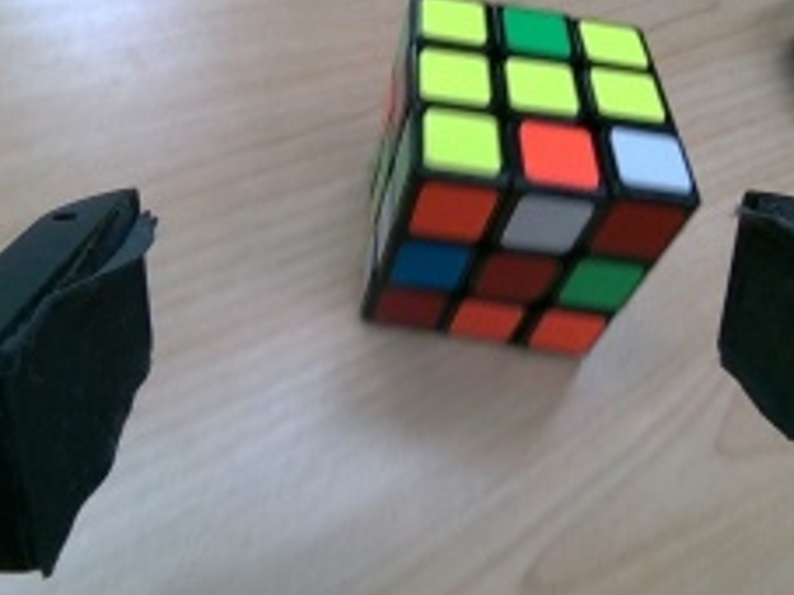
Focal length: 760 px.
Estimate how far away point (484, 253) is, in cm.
15.3
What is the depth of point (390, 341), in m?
0.177
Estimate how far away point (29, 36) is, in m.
0.224
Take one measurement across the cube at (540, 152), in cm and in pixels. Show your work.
Real size ~ 7.4 cm
Opposite edges: (509, 341), (564, 17)
Size in pixels = sqrt((564 - 509)**2 + (341 - 17)**2) = 329 px
